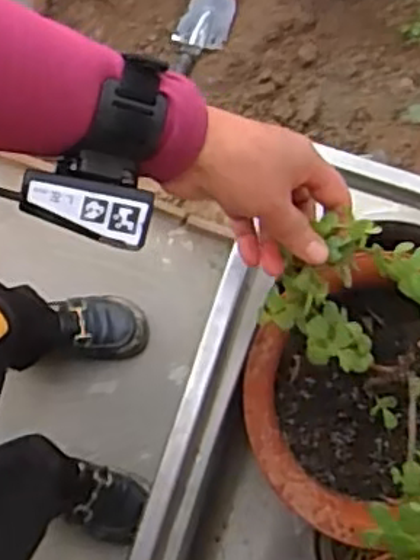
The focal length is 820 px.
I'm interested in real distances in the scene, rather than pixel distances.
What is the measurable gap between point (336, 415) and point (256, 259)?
19.7 centimetres

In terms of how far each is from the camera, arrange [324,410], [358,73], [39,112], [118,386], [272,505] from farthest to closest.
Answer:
[358,73], [118,386], [272,505], [324,410], [39,112]

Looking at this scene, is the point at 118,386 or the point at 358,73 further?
the point at 358,73

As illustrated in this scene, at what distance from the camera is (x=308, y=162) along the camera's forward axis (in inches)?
18.81

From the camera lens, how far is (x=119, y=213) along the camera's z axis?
428mm

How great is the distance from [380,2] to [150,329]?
2.482 feet

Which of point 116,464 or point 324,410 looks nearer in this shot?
point 324,410

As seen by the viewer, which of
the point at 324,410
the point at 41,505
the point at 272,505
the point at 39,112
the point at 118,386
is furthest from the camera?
the point at 118,386

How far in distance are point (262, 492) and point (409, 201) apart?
296 millimetres

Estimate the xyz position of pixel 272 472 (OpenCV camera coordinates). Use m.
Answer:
(0.045, 0.136, 0.615)

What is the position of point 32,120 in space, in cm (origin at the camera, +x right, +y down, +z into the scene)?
(-8.8, -7.9, 39.6)

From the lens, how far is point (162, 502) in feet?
1.907

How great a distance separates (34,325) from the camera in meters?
1.186

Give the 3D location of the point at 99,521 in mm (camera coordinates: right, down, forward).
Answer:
(-159, 341, 1232)

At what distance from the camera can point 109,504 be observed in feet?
4.045

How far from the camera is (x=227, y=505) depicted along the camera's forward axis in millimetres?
740

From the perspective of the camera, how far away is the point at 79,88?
390 millimetres

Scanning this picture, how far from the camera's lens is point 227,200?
1.503ft

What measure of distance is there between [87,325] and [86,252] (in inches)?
5.95

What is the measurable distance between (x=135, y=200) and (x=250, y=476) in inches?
15.64

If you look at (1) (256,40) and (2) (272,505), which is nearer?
(2) (272,505)

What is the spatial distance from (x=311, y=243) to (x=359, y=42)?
1090 millimetres

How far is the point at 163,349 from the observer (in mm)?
1332
